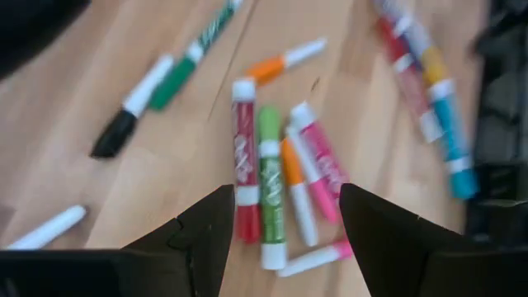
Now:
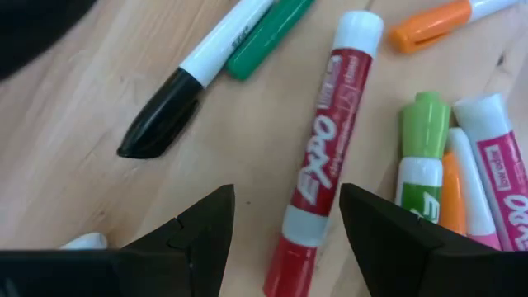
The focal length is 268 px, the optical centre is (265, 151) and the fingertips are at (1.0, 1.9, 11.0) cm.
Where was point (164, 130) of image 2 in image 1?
[117, 142]
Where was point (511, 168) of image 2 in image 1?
[318, 142]
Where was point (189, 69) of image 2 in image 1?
[127, 108]
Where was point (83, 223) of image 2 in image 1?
[69, 201]
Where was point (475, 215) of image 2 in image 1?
[306, 171]
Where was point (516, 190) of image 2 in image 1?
[324, 154]
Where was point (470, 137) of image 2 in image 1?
[296, 128]
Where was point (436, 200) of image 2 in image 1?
[278, 165]
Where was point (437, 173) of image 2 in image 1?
[276, 149]
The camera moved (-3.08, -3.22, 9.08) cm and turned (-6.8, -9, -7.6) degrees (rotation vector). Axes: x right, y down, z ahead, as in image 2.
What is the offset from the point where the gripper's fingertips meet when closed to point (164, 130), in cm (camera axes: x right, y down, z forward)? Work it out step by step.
In image 1: (117, 142)
Lens distortion: small
Without the rotation = (117, 142) rotated by (6.8, 9, 7.6) degrees = (170, 96)
Parallax in y = 96 - 130 = -34 px
Pixels from centre = 96 - 151 = -55 px
Depth = (focal length * move down - pixels from centre * move ahead) / parallax = (268 * (-3.22) - (-55) * 9.08) / (-34) = (-862.96 - (-499.4)) / (-34) = -363.56 / (-34) = 10.7 cm
Right of the camera = (x - centre x) * depth / focal length = (164 - 265) * 10.7 / 268 = -4.0 cm
Down from the camera = (y - centre y) * depth / focal length = (130 - 151) * 10.7 / 268 = -0.8 cm
Offset = (right, down, depth) - fingertips = (-4.0, -0.8, 10.7) - (1.0, 1.9, 11.0) = (-5.0, -2.7, -0.3) cm
Is that point where the fingertips would close? no
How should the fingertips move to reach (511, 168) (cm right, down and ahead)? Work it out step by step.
In image 1: (318, 142)
Lens distortion: small
Without the rotation = (318, 142) rotated by (6.8, 9, 7.6) degrees = (367, 119)
Parallax in x = 367 - 511 = -144 px
Pixels from centre = 367 - 265 = 102 px
Depth = (focal length * move right - pixels from centre * move ahead) / parallax = (268 * (-3.08) - 102 * 9.08) / (-144) = (-825.44 - 926.16) / (-144) = -1751.6 / (-144) = 12.2 cm
Right of the camera = (x - centre x) * depth / focal length = (511 - 265) * 12.2 / 268 = 11.2 cm
Down from the camera = (y - centre y) * depth / focal length = (168 - 151) * 12.2 / 268 = 0.8 cm
Offset = (right, down, depth) - fingertips = (11.2, 0.8, 12.2) - (1.0, 1.9, 11.0) = (10.2, -1.1, 1.2) cm
Is that point where the fingertips would close? no
